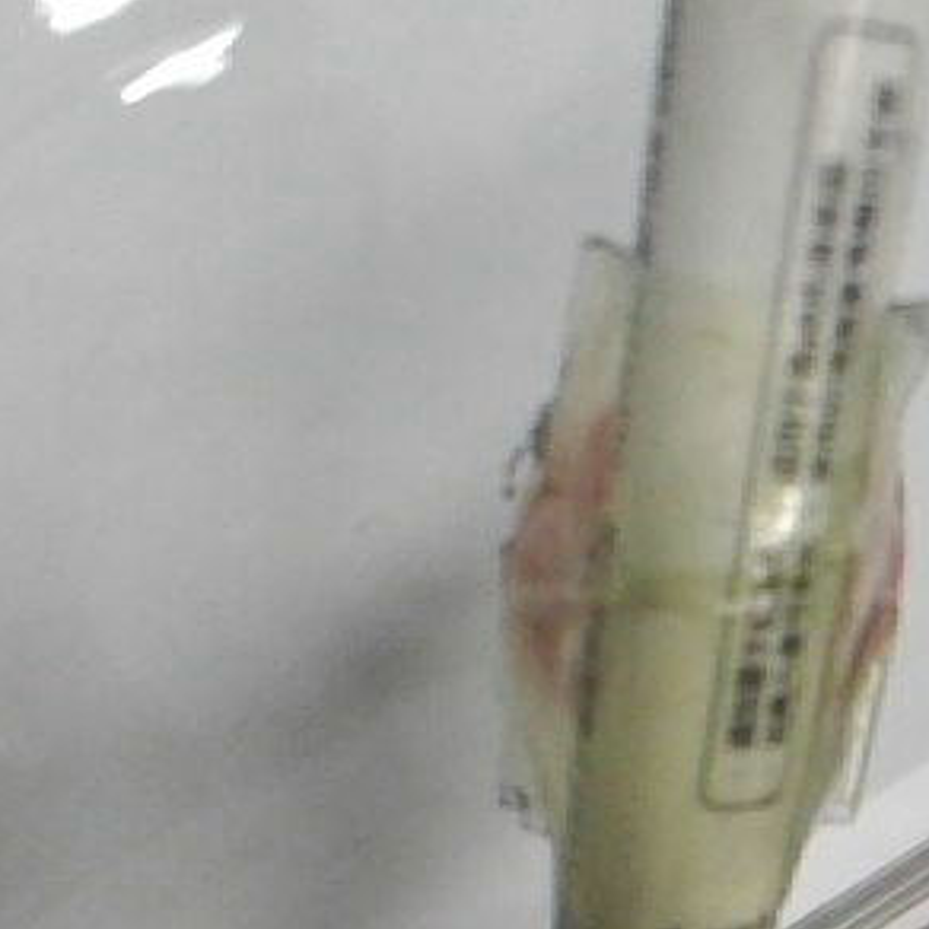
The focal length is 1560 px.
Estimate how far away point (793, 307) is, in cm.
7.5
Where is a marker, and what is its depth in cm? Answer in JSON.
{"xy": [704, 551], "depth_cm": 8.0}
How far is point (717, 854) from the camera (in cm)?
8.8
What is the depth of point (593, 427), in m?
0.085
